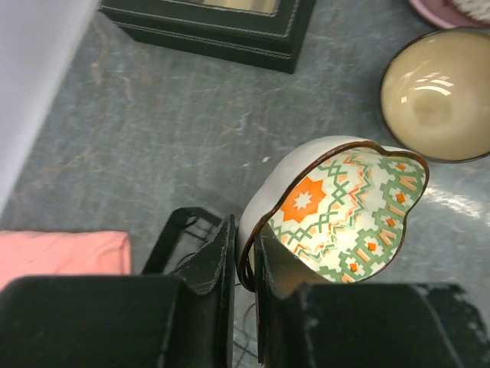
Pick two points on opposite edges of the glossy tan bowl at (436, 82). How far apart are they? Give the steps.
True span ≈ 12.2 cm
Opposite edges: (435, 33), (435, 158)
Span in pixels = 158 − 33 = 125 px
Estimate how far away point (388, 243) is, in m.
0.170
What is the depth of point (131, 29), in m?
0.398
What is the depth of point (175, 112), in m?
0.418
